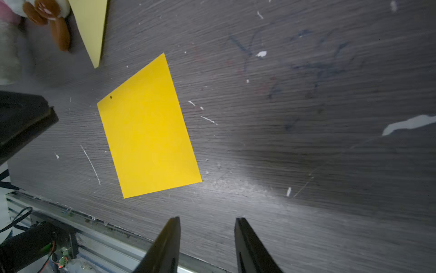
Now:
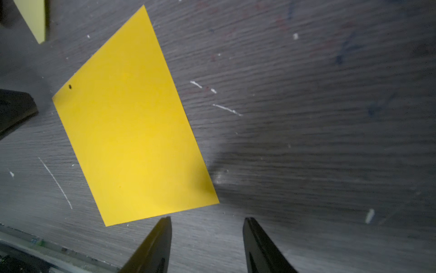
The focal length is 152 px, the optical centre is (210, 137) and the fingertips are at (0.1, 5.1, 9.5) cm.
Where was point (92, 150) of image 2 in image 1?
[120, 141]
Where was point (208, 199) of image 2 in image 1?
[195, 178]
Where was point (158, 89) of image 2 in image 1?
[168, 104]
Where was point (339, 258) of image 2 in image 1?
[273, 220]
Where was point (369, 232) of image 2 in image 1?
[288, 202]
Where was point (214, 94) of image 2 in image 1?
[202, 110]
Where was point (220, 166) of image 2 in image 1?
[203, 156]
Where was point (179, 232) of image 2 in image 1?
[175, 203]
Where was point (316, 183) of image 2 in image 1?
[259, 170]
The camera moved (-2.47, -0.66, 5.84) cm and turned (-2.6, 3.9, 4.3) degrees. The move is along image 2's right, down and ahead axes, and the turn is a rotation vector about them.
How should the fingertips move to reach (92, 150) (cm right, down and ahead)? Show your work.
Match in image 1: (120, 141)
Lens distortion: small
Without the rotation = (120, 141) rotated by (2.6, -3.9, -4.3) degrees = (106, 142)
Parallax in x = 106 - 92 = 14 px
Pixels from centre = 106 - 210 = -104 px
Depth = (focal length · move right - pixels from centre · move ahead) / parallax = (152 · (-2.47) - (-104) · 5.84) / 14 = (-375.44 - (-607.36)) / 14 = 231.92 / 14 = 16.6 cm
Right of the camera = (x - centre x) · depth / focal length = (92 - 210) · 16.6 / 152 = -12.9 cm
Down from the camera = (y - centre y) · depth / focal length = (150 - 137) · 16.6 / 152 = 1.4 cm
From the fingertips = (right, down, depth) - fingertips = (-12.9, 1.4, 16.6) - (0.1, 5.1, 9.5) = (-13.0, -3.7, 7.1) cm
If I closed now, would that point be between the fingertips? no
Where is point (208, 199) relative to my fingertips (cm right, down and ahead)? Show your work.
Match in image 1: (195, 178)
Lens distortion: small
Without the rotation = (195, 178) rotated by (2.6, -3.9, -4.3) degrees = (188, 172)
Parallax in y = 172 - 199 = -27 px
Pixels from centre = 172 - 137 = 35 px
Depth = (focal length · move down - pixels from centre · move ahead) / parallax = (152 · (-0.66) - 35 · 5.84) / (-27) = (-100.32 - 204.4) / (-27) = -304.72 / (-27) = 11.3 cm
Right of the camera ≈ -0.1 cm
Down from the camera ≈ 4.2 cm
From the fingertips = (right, down, depth) - fingertips = (-0.1, 4.2, 11.3) - (0.1, 5.1, 9.5) = (-0.2, -0.9, 1.8) cm
If I closed now, would that point be between the fingertips? no
